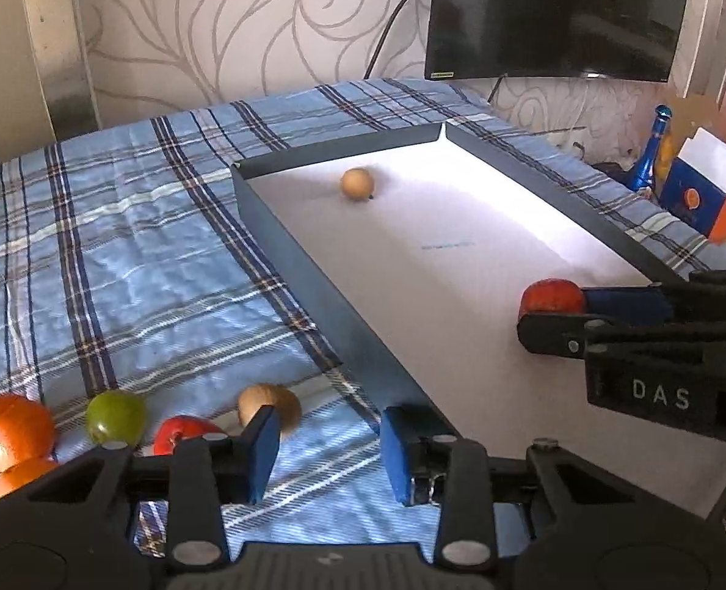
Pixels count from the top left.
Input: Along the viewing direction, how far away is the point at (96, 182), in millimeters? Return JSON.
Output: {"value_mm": 330}
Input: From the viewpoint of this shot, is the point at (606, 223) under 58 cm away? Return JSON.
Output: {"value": true}
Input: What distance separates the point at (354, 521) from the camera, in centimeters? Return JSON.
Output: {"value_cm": 15.3}
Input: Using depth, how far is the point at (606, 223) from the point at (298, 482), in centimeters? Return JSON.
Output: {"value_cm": 22.3}
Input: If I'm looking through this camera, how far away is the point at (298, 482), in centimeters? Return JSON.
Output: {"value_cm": 16.6}
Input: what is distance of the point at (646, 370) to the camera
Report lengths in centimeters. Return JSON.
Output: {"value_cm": 11.6}
